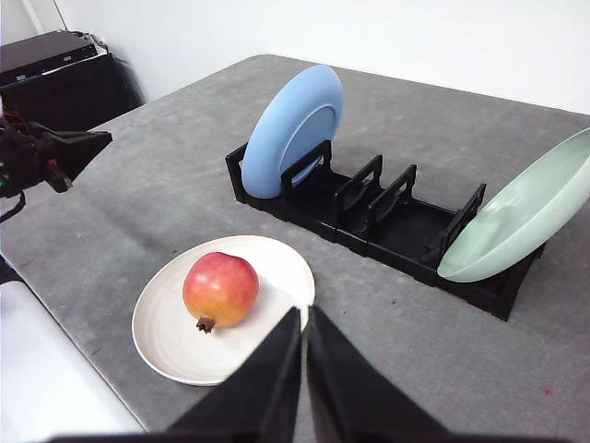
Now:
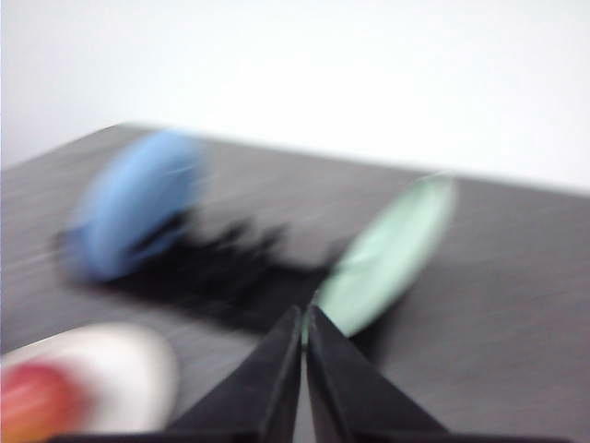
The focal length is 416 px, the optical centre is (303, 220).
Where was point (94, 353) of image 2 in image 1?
[255, 256]
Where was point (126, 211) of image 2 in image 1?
[286, 141]
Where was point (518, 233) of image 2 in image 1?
out of view
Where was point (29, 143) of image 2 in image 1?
[191, 66]
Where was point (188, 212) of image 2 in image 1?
[333, 144]
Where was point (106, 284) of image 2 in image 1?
[264, 201]
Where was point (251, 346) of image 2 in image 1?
[381, 271]
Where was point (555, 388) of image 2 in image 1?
out of view
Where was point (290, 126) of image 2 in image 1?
[438, 58]
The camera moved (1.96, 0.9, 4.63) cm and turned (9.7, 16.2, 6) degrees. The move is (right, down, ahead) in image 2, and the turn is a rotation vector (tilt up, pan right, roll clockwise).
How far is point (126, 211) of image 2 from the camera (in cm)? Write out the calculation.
Match in image 1: (286, 141)
Lens distortion: small
Corrected for the turn = (286, 141) rotated by (-9.7, -16.2, -6) degrees = (160, 219)
Parallax in x = 160 - 126 = 34 px
Pixels from centre = 160 - 303 = -143 px
Depth = (focal length × move right - pixels from centre × move ahead) / parallax = (416 × 1.96 - (-143) × 4.63) / 34 = (815.36 - (-662.09)) / 34 = 1477.45 / 34 = 43.5 cm
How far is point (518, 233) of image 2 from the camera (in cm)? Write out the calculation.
Match in image 1: out of view, so can't triangulate
Estimated depth ≈ 60.4 cm
